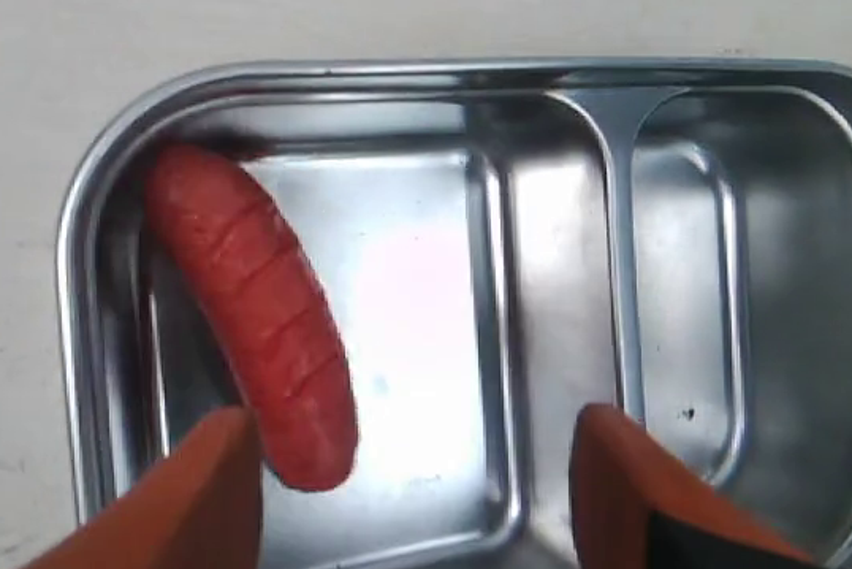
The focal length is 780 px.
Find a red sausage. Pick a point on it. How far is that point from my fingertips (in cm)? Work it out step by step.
Where the fingertips would meet: at (418, 467), depth: about 12.0 cm
Red sausage: at (225, 232), depth: about 18.1 cm
Ahead = object depth - fingertip depth = 18.1 - 12.0 = 6.1 cm
Right of the fingertips: about -4.4 cm
Down from the fingertips: about -3.8 cm
Straight-line distance = sqrt(ahead^2 + right^2 + down^2) = sqrt(6.1^2 + (-4.4)^2 + (-3.8)^2) = 8.4 cm
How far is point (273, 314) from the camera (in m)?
0.18
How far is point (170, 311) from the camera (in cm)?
20.6
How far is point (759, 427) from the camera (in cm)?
26.9
